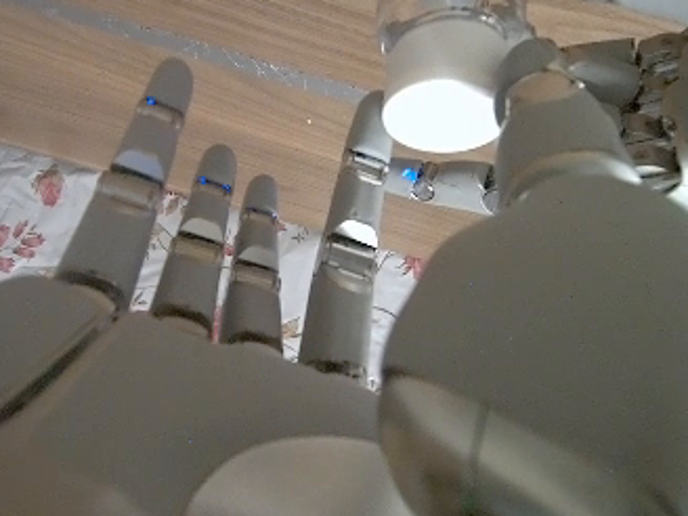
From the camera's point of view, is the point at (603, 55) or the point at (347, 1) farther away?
point at (347, 1)

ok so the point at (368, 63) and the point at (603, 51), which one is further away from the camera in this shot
point at (368, 63)

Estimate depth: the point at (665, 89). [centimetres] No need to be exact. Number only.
18

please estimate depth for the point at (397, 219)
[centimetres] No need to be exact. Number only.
53

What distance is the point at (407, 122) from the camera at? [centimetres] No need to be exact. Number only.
15

